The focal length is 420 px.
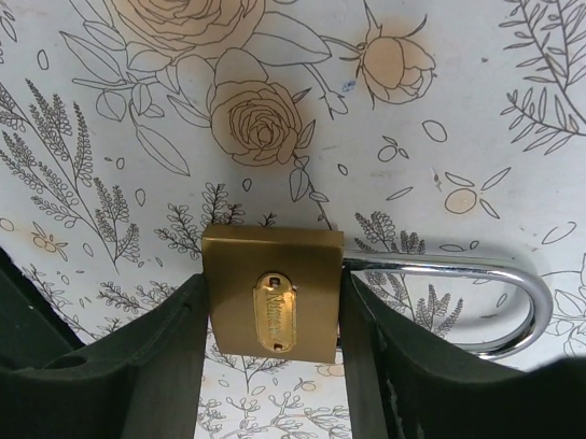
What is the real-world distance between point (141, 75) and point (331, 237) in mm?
72

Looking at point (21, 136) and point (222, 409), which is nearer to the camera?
point (21, 136)

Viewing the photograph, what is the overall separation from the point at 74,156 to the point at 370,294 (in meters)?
0.100

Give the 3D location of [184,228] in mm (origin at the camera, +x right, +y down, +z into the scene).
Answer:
(-37, 3, 145)

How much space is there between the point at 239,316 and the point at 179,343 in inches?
2.17

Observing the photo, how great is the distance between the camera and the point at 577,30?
9.8cm

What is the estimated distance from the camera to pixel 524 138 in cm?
11.5

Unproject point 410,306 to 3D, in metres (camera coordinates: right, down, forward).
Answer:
(0.044, 0.032, 0.159)

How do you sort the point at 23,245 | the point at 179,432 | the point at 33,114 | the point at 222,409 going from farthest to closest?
the point at 222,409 > the point at 23,245 > the point at 33,114 > the point at 179,432

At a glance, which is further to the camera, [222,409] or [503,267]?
[222,409]

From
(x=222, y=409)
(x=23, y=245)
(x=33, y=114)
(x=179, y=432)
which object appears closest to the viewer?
(x=179, y=432)

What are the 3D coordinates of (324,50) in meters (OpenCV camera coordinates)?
(0.008, -0.042, 0.105)

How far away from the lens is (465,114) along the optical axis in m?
0.112

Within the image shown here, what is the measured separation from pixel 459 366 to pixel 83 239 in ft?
0.441

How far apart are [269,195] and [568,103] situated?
84 mm

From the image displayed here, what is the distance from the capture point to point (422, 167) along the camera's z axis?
123 millimetres

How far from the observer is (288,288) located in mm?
139

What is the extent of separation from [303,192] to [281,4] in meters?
0.053

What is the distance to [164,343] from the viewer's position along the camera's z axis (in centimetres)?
8.4

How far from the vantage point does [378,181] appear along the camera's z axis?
12.7 centimetres

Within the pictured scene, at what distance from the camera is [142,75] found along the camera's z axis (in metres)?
0.113

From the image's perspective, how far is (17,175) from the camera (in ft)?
0.451
